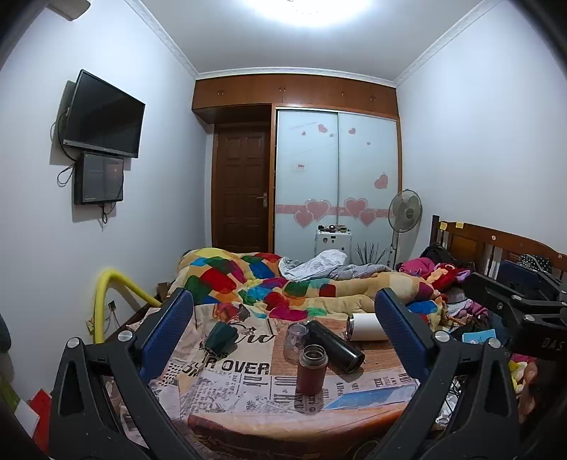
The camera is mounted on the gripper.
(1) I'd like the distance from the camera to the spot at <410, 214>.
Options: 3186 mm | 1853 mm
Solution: 1853 mm
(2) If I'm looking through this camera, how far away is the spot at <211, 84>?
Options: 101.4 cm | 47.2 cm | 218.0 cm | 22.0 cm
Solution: 218.0 cm
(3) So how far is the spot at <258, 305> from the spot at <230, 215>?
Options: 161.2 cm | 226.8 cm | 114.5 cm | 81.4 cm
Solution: 226.8 cm
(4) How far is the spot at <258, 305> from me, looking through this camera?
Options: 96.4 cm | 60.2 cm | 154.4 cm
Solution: 96.4 cm
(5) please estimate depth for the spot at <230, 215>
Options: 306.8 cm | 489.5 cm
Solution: 306.8 cm
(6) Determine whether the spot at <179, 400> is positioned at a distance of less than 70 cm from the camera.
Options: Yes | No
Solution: Yes
